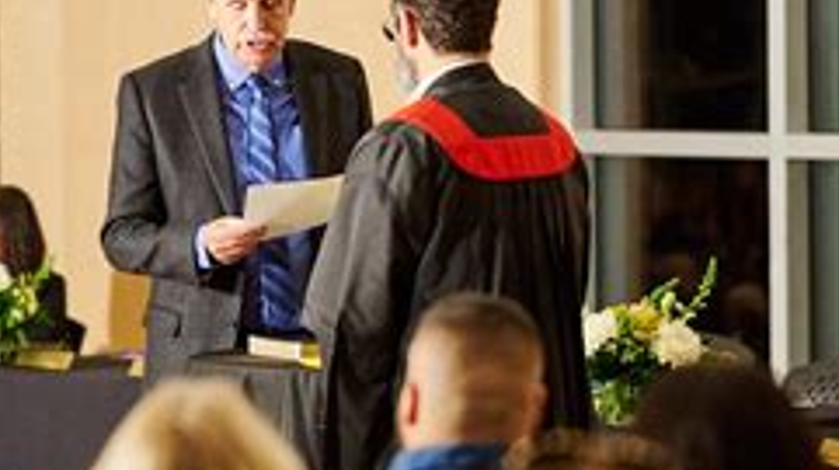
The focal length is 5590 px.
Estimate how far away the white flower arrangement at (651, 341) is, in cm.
1109.0
